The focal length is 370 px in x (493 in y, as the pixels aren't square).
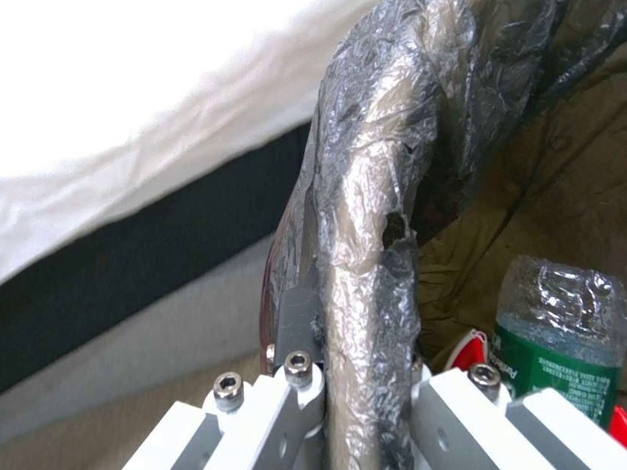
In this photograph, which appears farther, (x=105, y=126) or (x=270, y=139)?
(x=270, y=139)

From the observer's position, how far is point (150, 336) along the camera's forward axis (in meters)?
0.596

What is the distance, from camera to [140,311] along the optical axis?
53.3 centimetres

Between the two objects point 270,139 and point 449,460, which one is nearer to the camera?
point 449,460

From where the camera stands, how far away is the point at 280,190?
56.9cm

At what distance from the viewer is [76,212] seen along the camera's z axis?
0.369 metres

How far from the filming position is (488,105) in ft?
0.461

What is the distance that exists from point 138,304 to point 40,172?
0.233 m

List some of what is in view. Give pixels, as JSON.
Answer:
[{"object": "bottle", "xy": [557, 337]}, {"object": "bag liner", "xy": [367, 225]}]

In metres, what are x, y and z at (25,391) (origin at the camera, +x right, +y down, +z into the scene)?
(-0.475, 0.193, 0.577)

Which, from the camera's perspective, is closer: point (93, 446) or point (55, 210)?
point (55, 210)

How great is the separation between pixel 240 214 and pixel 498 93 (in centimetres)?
44.7

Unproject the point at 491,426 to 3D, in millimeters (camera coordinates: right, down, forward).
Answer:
(38, 31, 77)

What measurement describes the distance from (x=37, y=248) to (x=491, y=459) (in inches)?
16.57

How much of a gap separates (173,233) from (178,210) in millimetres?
29

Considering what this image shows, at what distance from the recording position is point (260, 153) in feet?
1.701

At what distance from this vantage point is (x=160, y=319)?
585mm

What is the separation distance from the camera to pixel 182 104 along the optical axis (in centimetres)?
36.4
